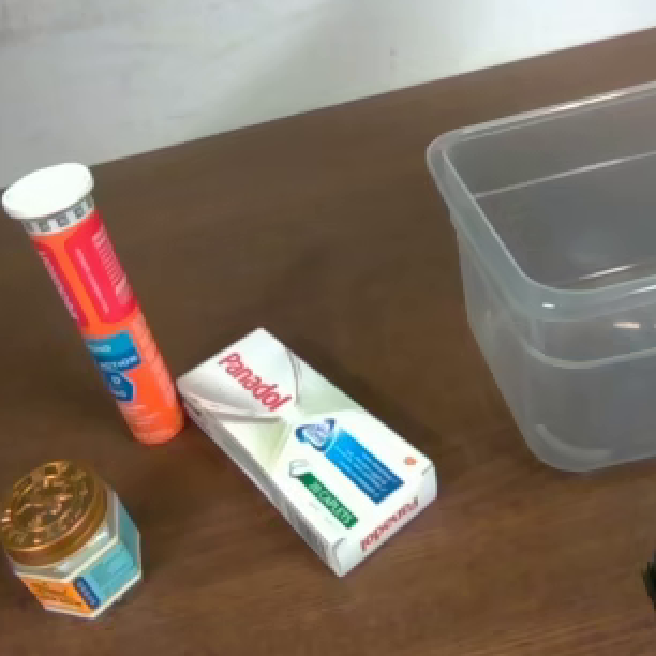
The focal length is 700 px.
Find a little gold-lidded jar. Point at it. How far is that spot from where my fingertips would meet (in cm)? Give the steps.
Where the fingertips would meet: pixel (316, 544), depth ≈ 9.5 cm
Little gold-lidded jar: pixel (67, 530), depth ≈ 24.3 cm
Ahead = object depth − fingertip depth = 24.3 − 9.5 = 14.8 cm
Right of the fingertips ≈ -8.9 cm
Down from the fingertips ≈ 4.8 cm
Straight-line distance = √(ahead² + right² + down²) = √(14.8² + (-8.9)² + 4.8²) = 17.9 cm
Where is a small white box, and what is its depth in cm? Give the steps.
Pixel: (344, 476)
Opposite edges: (258, 483), (350, 399)
Apparent span = √((350 − 258)² + (483 − 399)²) = 125 px
True span ≈ 5.1 cm
Depth = focal length × true span ÷ apparent span = 700 × 5.1 ÷ 125 = 28.6 cm
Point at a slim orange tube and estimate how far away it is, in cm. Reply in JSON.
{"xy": [48, 200], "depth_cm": 25.5}
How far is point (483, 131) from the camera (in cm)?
29.9
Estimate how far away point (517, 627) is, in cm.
23.6
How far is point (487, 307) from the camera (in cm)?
27.6
